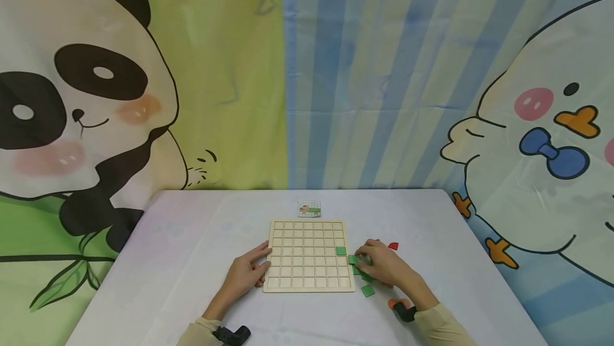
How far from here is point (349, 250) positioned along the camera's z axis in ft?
2.08

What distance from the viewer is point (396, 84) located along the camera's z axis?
573 millimetres

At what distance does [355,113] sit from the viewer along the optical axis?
61.3 cm

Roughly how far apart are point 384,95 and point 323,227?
438 millimetres

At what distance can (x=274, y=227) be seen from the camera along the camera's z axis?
0.69m

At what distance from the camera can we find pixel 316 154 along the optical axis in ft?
2.29

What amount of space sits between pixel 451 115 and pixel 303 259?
0.60 meters

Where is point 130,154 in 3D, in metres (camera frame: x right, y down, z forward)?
(-0.448, -0.053, 0.608)

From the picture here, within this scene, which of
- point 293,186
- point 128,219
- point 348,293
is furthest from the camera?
point 293,186

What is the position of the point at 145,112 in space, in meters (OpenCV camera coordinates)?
(-0.395, -0.163, 0.582)

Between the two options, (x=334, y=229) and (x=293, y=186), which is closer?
(x=334, y=229)

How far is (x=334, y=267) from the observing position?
1.982 feet

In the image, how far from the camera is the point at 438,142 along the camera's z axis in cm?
71.5

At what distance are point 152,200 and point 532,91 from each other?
111.7cm

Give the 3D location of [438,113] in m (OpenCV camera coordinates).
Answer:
(0.366, -0.184, 0.647)

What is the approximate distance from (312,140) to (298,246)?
32.7 centimetres

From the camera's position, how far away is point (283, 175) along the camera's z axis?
760 mm

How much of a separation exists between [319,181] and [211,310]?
0.48 meters

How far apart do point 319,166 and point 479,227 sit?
54.3 cm

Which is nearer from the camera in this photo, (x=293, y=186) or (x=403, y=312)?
(x=403, y=312)

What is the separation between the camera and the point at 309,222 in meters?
0.71

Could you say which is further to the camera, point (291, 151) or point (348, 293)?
point (291, 151)

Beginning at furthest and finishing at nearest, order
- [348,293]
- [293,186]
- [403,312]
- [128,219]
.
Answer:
[293,186] > [128,219] > [348,293] > [403,312]
